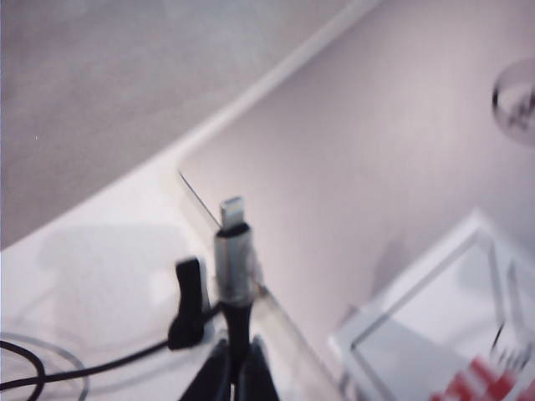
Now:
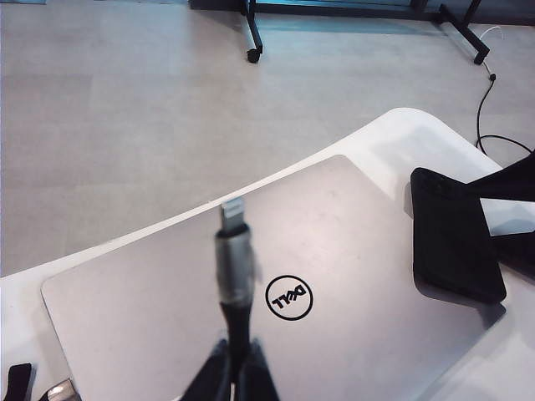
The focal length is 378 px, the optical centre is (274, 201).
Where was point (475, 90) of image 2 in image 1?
out of view
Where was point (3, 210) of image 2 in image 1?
[129, 142]
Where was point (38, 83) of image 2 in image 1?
[114, 11]
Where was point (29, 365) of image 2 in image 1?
[197, 260]
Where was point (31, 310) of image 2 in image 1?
[178, 199]
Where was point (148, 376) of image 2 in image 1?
[352, 247]
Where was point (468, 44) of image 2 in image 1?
out of view
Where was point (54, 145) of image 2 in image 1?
[150, 68]
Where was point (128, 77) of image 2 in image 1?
out of view
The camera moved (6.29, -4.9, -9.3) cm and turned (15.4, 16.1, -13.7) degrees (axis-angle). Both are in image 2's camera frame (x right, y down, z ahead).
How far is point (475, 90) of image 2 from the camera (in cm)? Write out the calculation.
Same point in image 1: out of view, so can't triangulate
Depth: about 191.8 cm
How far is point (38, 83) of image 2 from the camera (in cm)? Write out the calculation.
Same point in image 1: (114, 11)
Lens distortion: small
Corrected for the turn = (114, 11) rotated by (-15.4, -16.1, 13.7) degrees = (40, 62)
Shift in y = 62 - 83 = -21 px
Pixels from centre = 62 - 201 = -139 px
Depth = (focal length * move down - pixels from centre * move ahead) / shift = (378 * (-4.9) - (-139) * (-9.3)) / (-21) = (-1852.2 - 1292.7) / (-21) = -3144.9 / (-21) = 149.8 cm
